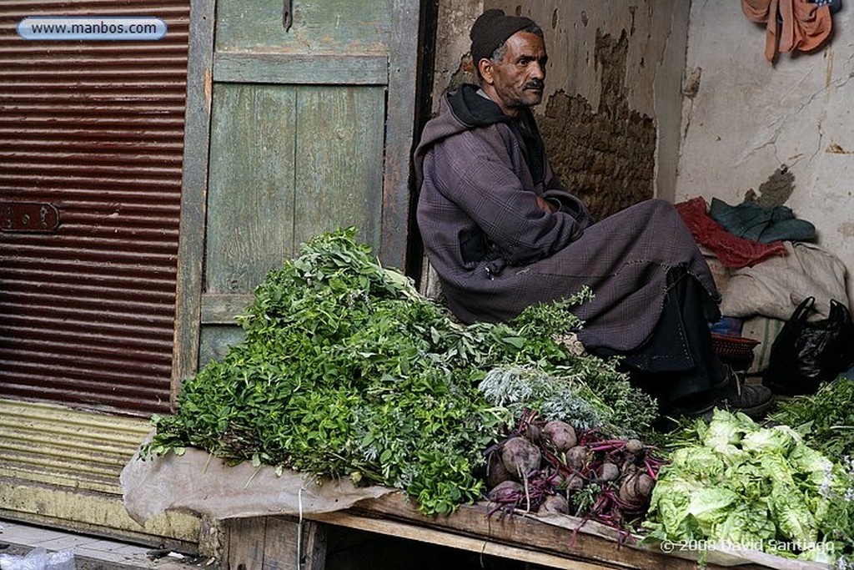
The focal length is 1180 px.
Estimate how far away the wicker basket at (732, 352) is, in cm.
647.3
